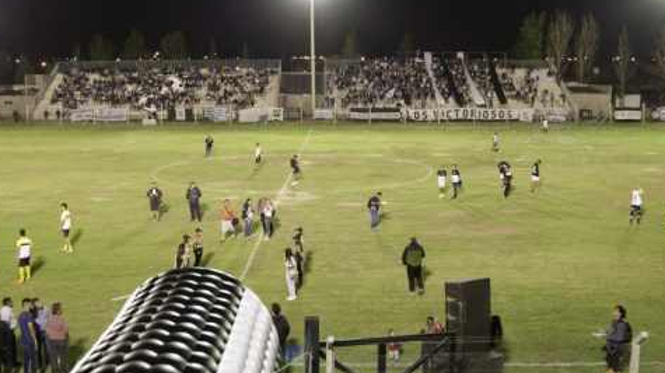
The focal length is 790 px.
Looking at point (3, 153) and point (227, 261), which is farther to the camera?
point (3, 153)

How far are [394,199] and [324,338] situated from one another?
1663 cm

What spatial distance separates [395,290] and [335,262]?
310 cm

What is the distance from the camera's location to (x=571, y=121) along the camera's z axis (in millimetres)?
78652

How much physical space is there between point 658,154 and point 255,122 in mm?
40185

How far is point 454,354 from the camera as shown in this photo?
452 inches

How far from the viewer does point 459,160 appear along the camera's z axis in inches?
1784

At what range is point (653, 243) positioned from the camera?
2463 centimetres

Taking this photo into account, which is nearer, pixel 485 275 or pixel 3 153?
pixel 485 275

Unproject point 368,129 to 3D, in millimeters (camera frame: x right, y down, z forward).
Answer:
(3130, -4913, 68138)

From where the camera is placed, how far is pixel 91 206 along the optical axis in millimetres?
30576

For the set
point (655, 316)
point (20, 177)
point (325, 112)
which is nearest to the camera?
point (655, 316)

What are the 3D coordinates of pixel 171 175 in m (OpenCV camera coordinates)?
(-8.02, -0.52, 38.87)

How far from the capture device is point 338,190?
113 feet

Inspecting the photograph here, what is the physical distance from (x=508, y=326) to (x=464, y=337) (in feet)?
18.0

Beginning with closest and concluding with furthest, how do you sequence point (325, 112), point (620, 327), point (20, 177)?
point (620, 327) → point (20, 177) → point (325, 112)

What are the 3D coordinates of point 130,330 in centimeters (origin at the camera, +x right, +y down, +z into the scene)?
(-240, 171, 932)

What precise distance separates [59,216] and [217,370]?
2182 cm

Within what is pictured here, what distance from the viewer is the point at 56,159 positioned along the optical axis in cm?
4588

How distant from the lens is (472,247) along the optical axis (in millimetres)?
24042

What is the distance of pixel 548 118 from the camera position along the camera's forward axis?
3018 inches

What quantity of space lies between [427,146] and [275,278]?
1341 inches

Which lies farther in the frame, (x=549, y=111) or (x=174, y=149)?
(x=549, y=111)
